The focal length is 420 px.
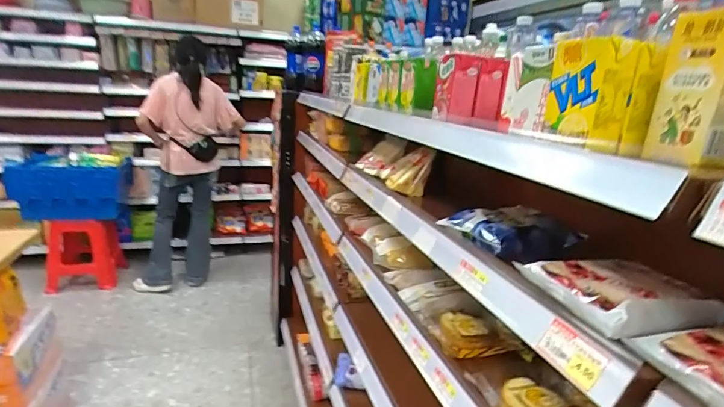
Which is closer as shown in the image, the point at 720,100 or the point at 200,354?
the point at 720,100

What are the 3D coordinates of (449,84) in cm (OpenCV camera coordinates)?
(14.1, -19.1, 66.8)

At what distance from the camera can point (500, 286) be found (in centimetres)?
53.0

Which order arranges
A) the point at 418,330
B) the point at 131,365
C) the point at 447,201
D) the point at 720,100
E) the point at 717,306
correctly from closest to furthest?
the point at 720,100 → the point at 717,306 → the point at 418,330 → the point at 447,201 → the point at 131,365

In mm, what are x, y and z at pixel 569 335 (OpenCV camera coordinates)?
(206, 131, 413)

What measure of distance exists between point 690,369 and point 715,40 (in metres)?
0.28

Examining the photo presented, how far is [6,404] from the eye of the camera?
1.44 metres

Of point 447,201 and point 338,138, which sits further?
point 338,138

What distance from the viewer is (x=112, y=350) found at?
7.304ft

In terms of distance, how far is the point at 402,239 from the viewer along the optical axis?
1.05m

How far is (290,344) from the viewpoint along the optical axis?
2.16m

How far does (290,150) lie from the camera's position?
2.10 metres

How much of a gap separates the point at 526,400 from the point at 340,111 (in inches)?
34.39

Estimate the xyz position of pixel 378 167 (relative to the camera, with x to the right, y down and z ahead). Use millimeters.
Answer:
(44, -95, 1101)

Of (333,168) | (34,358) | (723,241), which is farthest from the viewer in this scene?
(34,358)

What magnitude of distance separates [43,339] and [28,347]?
91mm

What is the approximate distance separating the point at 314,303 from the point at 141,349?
42.41 inches

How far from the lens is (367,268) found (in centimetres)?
103.1

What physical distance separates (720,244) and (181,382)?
221.2cm

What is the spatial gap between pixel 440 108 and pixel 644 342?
45.7 centimetres

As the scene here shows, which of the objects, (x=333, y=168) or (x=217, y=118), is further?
(x=217, y=118)

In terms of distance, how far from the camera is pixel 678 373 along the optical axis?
1.079 ft

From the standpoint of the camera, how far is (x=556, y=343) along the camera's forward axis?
42.3 cm
